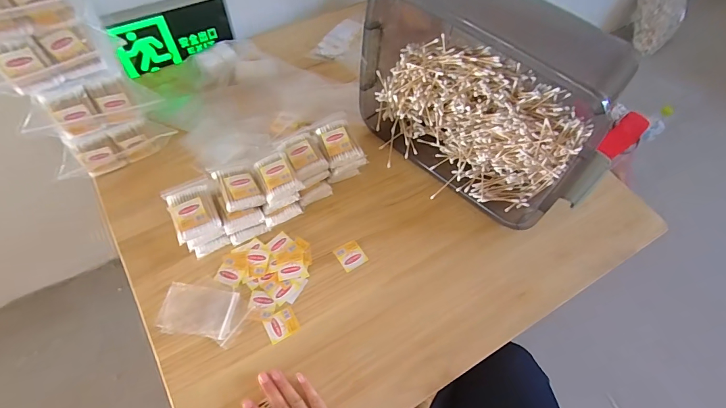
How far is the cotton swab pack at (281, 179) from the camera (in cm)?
57.8
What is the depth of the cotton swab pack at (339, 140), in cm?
61.6
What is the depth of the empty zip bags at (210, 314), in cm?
54.0
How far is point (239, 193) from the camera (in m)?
0.559
